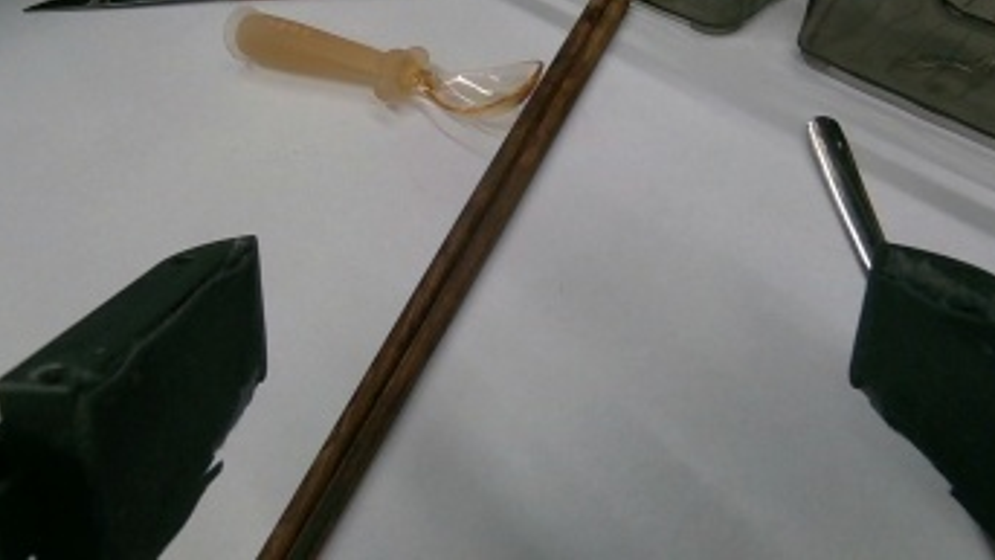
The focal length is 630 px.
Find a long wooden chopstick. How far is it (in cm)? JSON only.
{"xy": [459, 256], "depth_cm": 16.8}
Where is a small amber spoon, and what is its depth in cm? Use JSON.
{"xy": [372, 65], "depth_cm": 21.7}
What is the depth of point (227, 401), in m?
0.077
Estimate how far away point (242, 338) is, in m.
0.079
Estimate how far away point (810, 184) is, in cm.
17.1
